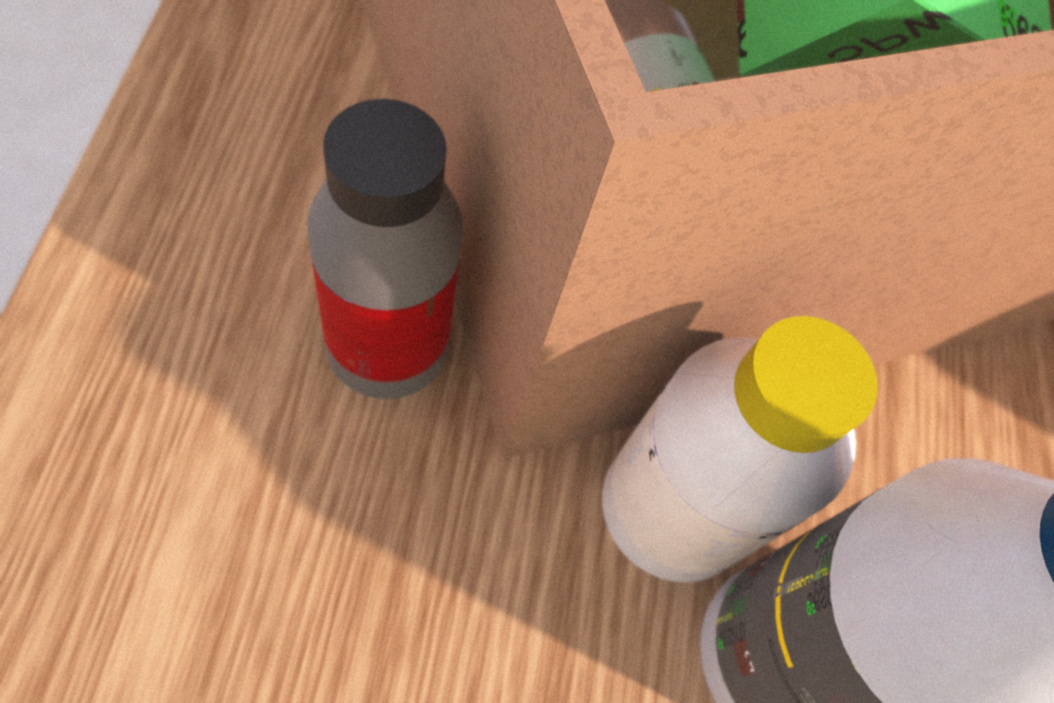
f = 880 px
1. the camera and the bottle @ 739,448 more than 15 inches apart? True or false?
False
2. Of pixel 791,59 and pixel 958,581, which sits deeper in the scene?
pixel 791,59
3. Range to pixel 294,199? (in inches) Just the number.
13.2
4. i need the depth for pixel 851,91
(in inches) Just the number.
6.5
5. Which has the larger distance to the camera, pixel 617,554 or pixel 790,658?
pixel 617,554
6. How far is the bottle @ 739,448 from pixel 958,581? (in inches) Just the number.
2.3
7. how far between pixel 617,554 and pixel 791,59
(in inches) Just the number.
6.4
